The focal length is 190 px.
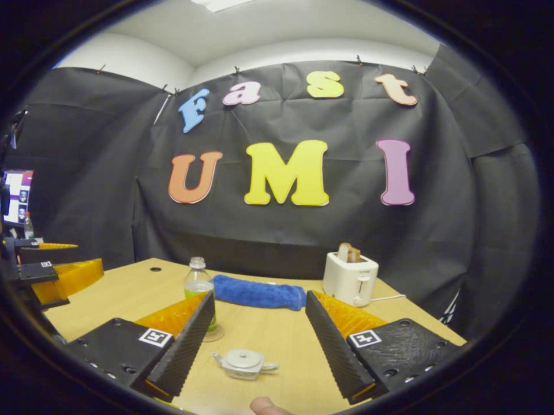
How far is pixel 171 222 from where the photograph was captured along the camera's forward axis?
2.977 ft

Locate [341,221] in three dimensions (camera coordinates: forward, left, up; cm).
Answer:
(71.2, -25.2, -5.4)

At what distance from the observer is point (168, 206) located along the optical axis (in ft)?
3.037

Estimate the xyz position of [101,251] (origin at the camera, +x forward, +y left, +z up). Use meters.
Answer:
(0.720, 1.026, -0.264)

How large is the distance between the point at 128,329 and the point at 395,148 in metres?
0.858

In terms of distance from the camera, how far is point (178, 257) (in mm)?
914

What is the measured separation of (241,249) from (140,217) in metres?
0.716

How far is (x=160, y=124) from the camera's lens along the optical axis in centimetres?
103.9

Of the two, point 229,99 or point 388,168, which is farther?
point 229,99

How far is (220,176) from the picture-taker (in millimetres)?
875

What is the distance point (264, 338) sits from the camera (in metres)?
0.334

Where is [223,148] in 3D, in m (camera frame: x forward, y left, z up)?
(0.895, 0.260, 0.346)

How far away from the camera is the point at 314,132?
0.775 meters

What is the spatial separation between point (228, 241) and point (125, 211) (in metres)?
0.729

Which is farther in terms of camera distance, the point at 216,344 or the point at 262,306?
the point at 262,306

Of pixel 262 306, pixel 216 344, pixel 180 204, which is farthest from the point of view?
pixel 180 204

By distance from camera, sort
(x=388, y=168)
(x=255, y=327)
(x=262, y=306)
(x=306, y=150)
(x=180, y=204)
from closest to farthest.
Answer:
(x=255, y=327) < (x=262, y=306) < (x=388, y=168) < (x=306, y=150) < (x=180, y=204)

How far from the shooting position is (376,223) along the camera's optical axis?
671 millimetres

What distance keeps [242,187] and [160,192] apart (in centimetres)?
52.4

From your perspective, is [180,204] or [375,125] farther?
[180,204]

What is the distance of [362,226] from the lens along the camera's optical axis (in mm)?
689

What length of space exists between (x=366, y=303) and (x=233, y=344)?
15.67 inches

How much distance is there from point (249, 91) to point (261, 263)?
105.2 cm
